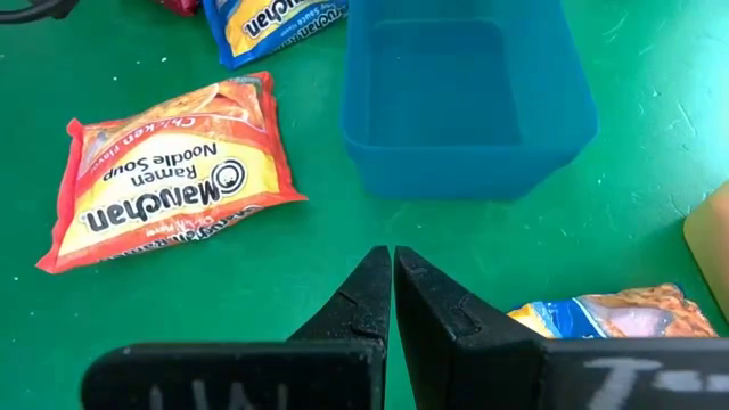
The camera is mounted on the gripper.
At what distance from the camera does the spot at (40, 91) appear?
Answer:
0.307 m.
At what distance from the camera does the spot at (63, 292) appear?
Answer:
0.225 m.
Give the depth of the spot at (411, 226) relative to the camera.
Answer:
0.232 m.
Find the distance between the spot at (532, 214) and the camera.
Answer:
0.230 m.
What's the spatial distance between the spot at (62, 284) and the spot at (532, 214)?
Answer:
0.294 m.
